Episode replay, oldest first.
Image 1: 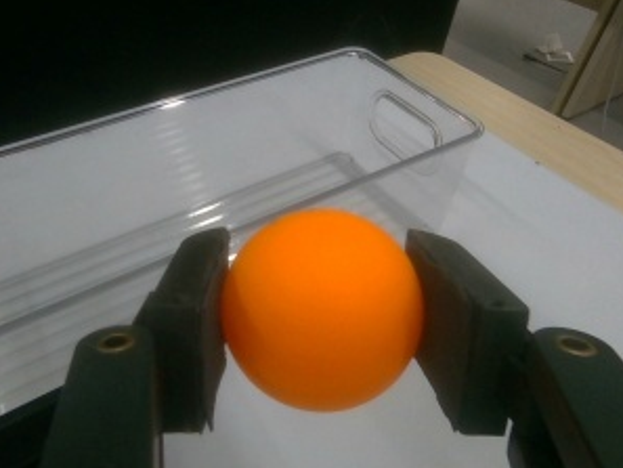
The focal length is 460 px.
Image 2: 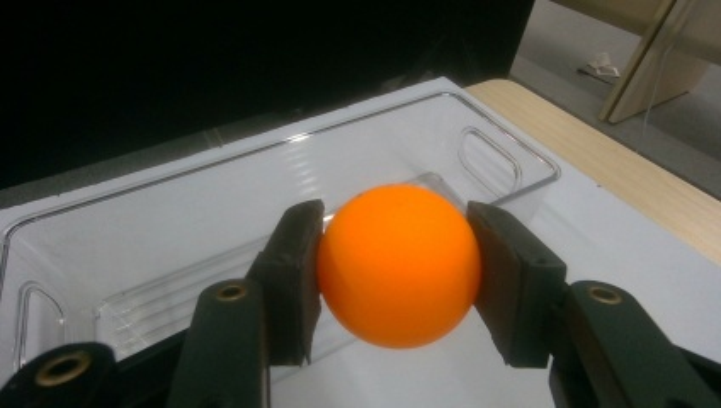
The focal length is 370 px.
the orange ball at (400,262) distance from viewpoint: 7.0 cm
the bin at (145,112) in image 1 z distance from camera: 21.3 cm
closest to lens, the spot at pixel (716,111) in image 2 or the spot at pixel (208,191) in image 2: The spot at pixel (208,191) in image 2
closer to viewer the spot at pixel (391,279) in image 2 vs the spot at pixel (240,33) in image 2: The spot at pixel (391,279) in image 2
